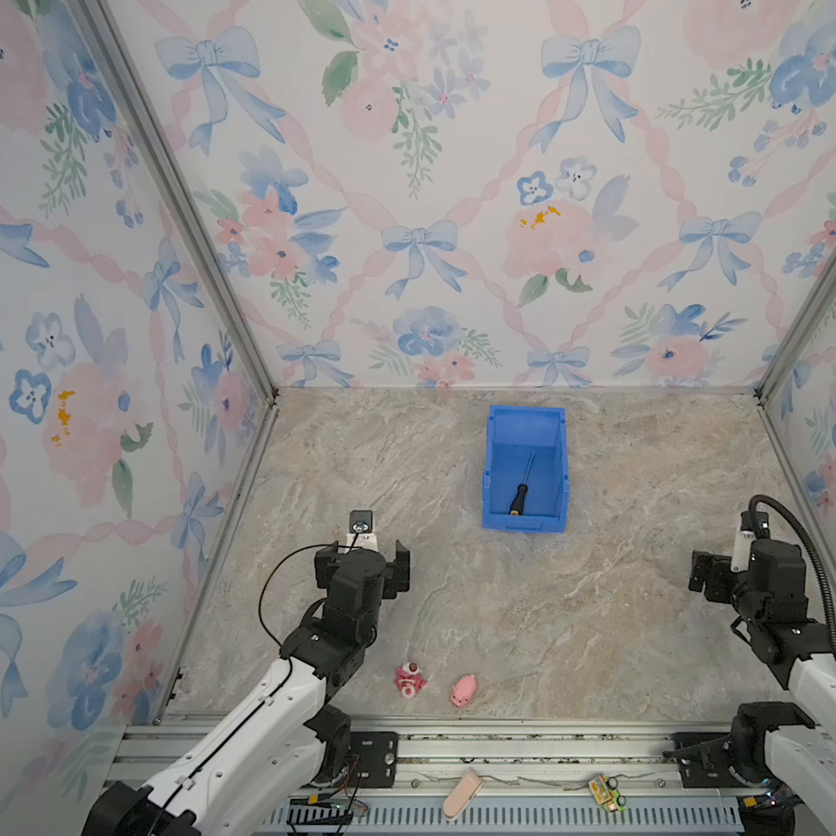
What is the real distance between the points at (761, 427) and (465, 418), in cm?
66.1
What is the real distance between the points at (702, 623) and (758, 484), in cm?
34.0
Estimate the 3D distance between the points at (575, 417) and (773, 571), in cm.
59.9
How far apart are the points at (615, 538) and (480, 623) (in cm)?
30.2
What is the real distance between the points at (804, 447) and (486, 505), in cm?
71.1
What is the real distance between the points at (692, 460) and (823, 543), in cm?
28.9
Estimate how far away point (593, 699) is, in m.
0.810
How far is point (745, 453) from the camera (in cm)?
111.7
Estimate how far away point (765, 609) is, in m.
0.652
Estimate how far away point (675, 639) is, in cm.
87.3
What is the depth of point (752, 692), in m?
0.819
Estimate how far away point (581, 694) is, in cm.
81.8
